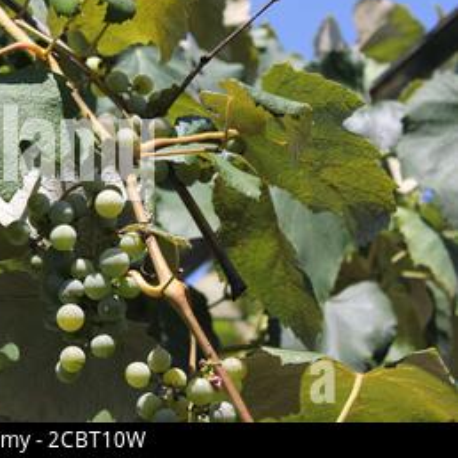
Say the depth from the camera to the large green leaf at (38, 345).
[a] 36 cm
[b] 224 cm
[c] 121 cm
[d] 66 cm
c
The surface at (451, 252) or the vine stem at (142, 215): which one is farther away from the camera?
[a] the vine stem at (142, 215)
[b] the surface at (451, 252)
b
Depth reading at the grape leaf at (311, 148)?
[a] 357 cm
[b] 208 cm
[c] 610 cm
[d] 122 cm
d
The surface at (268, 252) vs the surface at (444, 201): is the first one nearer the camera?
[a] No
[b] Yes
b
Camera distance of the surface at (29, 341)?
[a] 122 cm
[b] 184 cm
a
